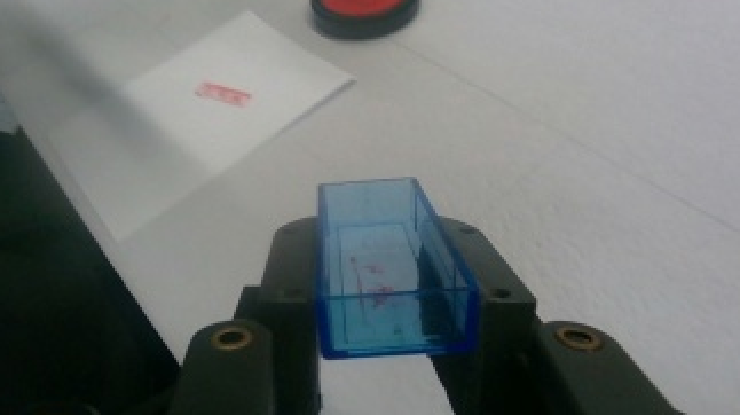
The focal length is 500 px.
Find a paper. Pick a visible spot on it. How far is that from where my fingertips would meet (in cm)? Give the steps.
Where the fingertips would meet: pixel (368, 259), depth ≈ 11.2 cm
Paper: pixel (166, 134), depth ≈ 27.8 cm
Ahead = object depth − fingertip depth = 27.8 − 11.2 = 16.6 cm
Right of the fingertips ≈ -10.0 cm
Down from the fingertips ≈ -6.1 cm
Straight-line distance = √(ahead² + right² + down²) = √(16.6² + (-10.0)² + (-6.1)²) = 20.3 cm
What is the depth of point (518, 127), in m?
0.243
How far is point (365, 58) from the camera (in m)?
0.289
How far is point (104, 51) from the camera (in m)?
0.334
